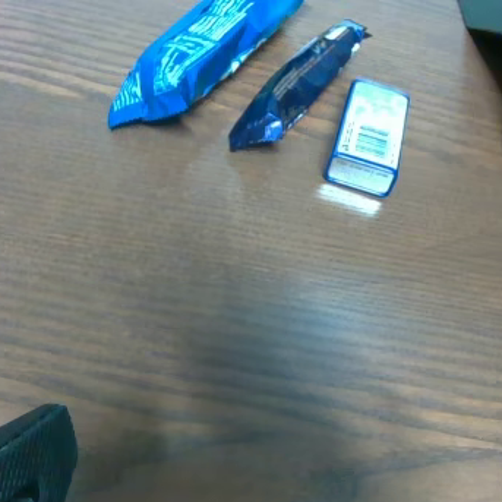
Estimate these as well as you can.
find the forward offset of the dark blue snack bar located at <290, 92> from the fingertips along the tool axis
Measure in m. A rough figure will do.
0.22 metres.
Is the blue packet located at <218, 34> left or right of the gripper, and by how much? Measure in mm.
41 millimetres left.
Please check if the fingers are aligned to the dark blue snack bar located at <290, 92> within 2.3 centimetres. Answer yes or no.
No.
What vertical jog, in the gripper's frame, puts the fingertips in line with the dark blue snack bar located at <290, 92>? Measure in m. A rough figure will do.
0.04 metres up.
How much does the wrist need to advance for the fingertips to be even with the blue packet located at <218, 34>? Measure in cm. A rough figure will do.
24 centimetres.
